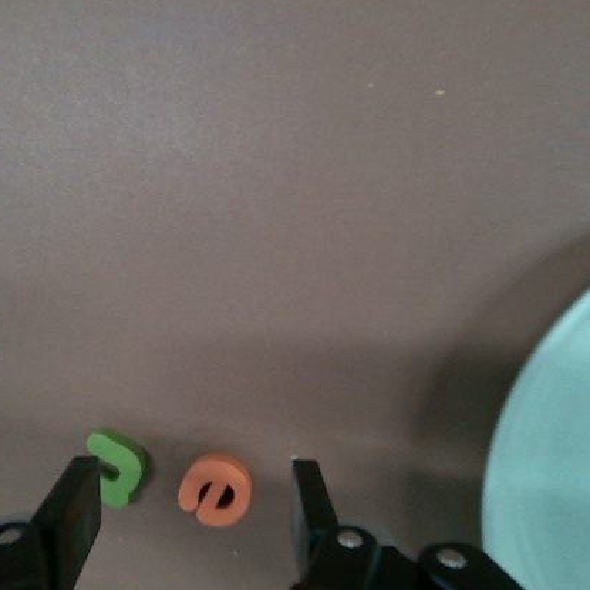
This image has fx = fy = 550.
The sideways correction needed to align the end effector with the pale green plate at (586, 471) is 5.2 in right.
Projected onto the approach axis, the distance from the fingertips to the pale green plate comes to 0.9 in.
